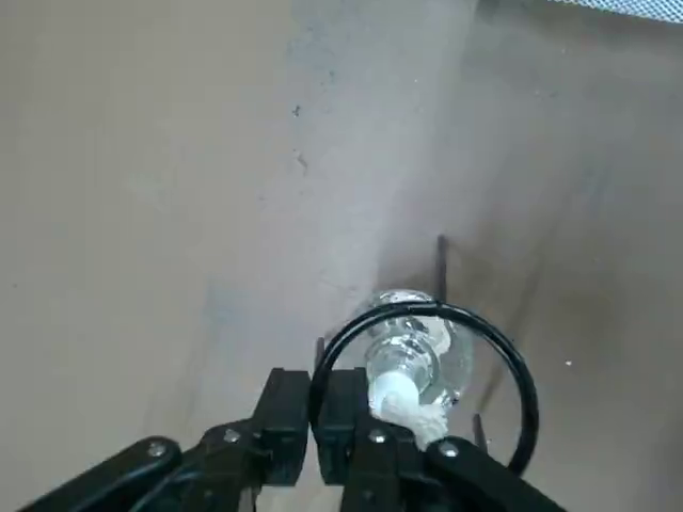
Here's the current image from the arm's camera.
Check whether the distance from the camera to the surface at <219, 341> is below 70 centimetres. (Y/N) Y.
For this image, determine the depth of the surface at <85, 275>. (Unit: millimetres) It's 324 millimetres away.
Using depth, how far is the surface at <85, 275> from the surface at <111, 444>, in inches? About 5.5 inches.
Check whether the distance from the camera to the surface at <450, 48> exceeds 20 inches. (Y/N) N.
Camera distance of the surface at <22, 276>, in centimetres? The camera is 33.8 centimetres from the surface at <22, 276>.
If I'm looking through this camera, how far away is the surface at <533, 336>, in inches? I'd estimate 10.2 inches.
